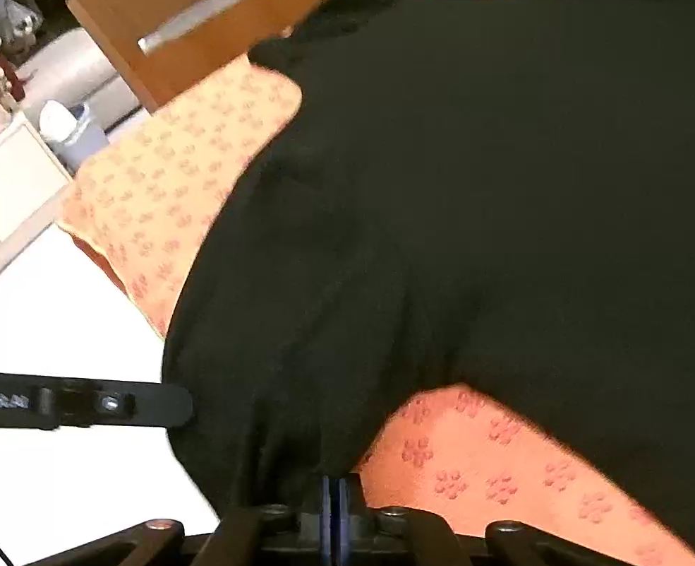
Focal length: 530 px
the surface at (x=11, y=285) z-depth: 182.6 centimetres
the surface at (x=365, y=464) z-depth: 19.1 centimetres
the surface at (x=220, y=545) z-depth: 7.6 centimetres
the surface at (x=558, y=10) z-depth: 37.6 centimetres
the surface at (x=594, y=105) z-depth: 29.0 centimetres
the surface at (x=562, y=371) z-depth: 19.1 centimetres
